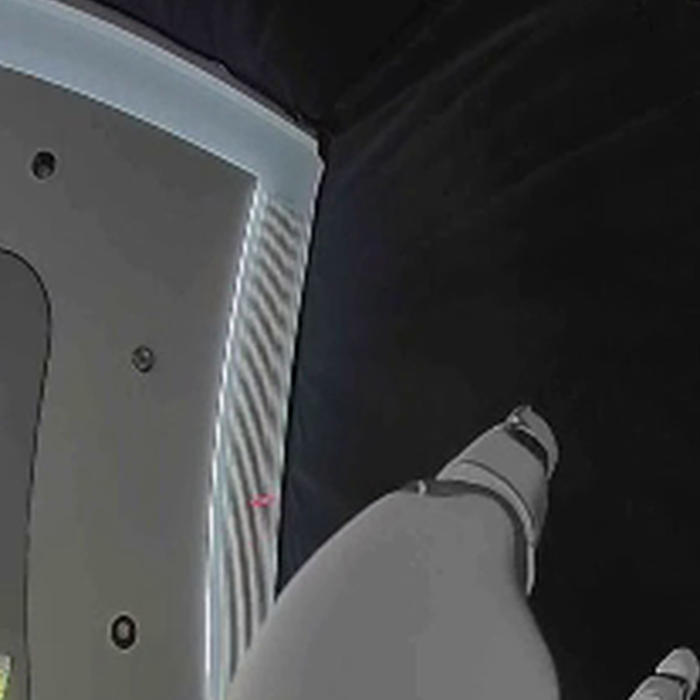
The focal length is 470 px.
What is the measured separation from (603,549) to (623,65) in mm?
703

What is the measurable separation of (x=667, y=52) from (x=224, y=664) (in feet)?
5.296

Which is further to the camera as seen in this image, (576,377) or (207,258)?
(207,258)

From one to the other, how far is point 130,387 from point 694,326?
1.467m

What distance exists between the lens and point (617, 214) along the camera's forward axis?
0.660 metres

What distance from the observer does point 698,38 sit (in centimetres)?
60.5

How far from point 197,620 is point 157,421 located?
48.8 centimetres

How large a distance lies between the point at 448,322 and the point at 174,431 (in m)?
0.923

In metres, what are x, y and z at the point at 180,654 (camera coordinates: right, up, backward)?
(-0.548, -0.652, -1.244)

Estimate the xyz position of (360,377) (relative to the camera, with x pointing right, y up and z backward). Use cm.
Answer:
(2.6, -5.5, -121.3)

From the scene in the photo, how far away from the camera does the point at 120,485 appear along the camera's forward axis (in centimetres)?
133.5

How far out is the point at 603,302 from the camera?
64.0 cm

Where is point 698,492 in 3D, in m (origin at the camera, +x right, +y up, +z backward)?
(0.421, -0.120, -0.440)

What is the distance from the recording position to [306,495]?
134.2 cm

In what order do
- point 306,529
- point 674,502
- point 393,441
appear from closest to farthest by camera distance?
1. point 674,502
2. point 393,441
3. point 306,529

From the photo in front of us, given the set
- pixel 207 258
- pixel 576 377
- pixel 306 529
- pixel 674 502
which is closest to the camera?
pixel 674 502

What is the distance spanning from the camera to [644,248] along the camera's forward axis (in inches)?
23.69

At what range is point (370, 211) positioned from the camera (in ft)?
4.573

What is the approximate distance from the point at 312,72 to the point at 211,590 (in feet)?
4.730

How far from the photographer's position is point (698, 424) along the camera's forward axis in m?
0.465

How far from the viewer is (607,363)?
609mm

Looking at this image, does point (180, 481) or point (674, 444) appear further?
point (180, 481)

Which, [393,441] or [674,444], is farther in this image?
[393,441]
